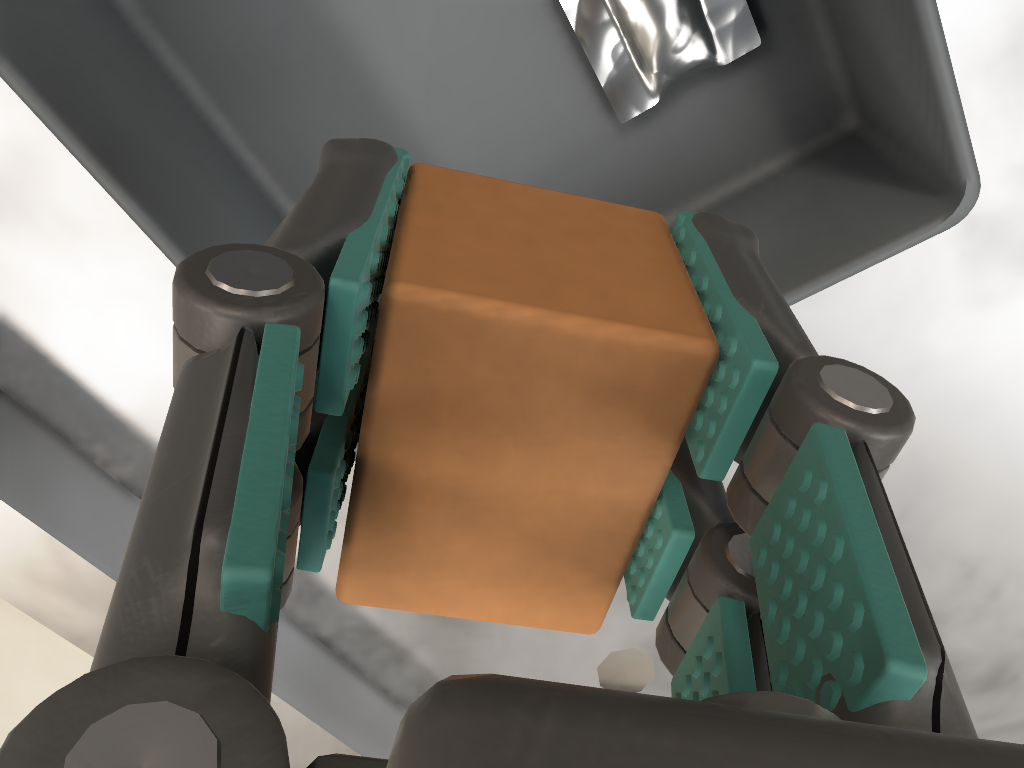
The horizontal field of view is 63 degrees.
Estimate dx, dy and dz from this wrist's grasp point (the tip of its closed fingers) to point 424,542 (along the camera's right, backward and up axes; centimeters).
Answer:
(-1.4, 0.9, -2.8)

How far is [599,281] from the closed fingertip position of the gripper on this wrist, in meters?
0.03

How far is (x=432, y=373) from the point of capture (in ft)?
0.36

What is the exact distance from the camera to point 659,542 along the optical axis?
0.12 meters

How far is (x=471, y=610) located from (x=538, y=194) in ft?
0.23

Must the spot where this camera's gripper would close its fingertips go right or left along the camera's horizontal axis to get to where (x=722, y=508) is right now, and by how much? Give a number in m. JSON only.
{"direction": "right", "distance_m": 0.031}

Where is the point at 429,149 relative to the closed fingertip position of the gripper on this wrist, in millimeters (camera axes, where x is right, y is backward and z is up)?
(-26, -120, 69)

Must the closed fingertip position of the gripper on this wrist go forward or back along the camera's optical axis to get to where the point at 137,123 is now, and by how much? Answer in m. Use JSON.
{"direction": "forward", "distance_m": 0.073}

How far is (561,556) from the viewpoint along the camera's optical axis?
130mm

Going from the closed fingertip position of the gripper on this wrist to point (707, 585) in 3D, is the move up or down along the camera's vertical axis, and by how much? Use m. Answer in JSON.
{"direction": "down", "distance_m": 0.031}

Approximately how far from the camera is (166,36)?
0.23 meters

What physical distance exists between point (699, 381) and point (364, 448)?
0.154 feet

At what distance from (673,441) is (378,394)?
0.136 feet

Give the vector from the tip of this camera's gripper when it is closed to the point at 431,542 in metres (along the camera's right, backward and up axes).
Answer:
(-0.013, 0.009, -0.028)

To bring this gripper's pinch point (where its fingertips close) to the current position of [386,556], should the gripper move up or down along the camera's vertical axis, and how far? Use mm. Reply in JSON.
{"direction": "down", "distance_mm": 30}

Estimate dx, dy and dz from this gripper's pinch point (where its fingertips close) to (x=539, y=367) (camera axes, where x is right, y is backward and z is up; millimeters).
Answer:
(3, 27, -1)

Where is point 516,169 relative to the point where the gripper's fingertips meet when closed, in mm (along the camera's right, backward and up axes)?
(1, -125, 64)

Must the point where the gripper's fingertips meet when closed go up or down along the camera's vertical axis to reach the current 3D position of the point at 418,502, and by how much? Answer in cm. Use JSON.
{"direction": "down", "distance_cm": 2.1}

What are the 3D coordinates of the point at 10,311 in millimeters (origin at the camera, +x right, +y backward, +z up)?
(-172, -286, 25)

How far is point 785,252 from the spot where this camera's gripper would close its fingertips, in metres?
0.12
